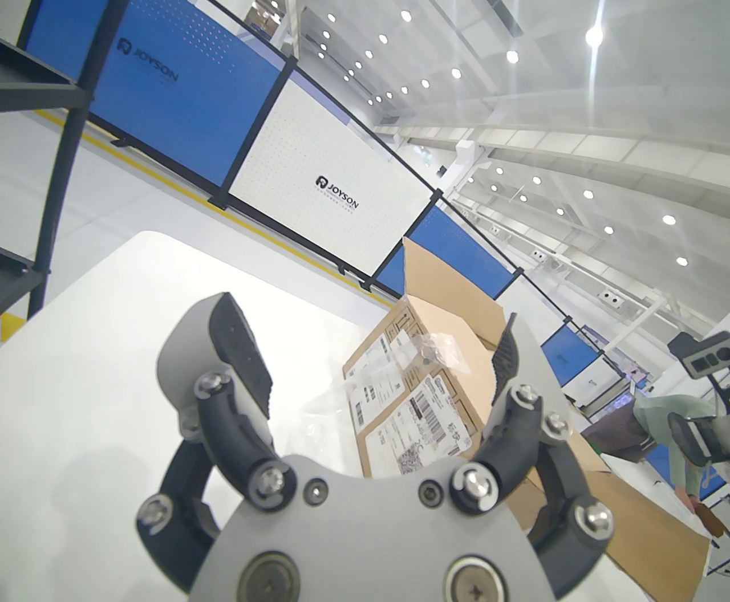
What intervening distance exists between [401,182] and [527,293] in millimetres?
2089

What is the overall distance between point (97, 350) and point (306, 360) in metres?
0.23

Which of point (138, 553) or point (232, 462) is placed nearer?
point (232, 462)

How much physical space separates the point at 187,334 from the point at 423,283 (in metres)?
0.38

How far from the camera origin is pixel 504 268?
9.948ft

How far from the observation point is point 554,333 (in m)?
3.71

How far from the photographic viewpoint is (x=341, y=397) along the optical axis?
0.39 m

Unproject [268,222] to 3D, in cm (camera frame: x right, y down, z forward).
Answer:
(-88.8, -66.3, 229.3)

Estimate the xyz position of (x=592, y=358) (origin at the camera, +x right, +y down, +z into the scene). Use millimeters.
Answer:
(3391, 901, 4096)

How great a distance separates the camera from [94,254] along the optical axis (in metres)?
1.07

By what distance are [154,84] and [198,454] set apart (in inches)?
101.16

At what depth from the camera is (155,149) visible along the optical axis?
6.090ft

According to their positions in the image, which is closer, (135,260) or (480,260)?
(135,260)

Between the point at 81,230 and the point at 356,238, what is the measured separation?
72.01 inches

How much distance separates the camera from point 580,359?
13.389 ft

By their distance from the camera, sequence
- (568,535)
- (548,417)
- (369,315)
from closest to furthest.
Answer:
(568,535) < (548,417) < (369,315)

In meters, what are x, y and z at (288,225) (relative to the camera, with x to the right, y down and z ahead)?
(-0.734, -0.649, 2.337)

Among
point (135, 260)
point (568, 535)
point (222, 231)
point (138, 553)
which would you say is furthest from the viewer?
point (222, 231)

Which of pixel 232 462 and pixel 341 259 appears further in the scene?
pixel 341 259

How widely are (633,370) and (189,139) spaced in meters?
7.04

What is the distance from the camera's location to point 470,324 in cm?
46.9

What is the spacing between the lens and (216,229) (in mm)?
1832

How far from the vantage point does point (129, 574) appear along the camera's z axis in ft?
0.47
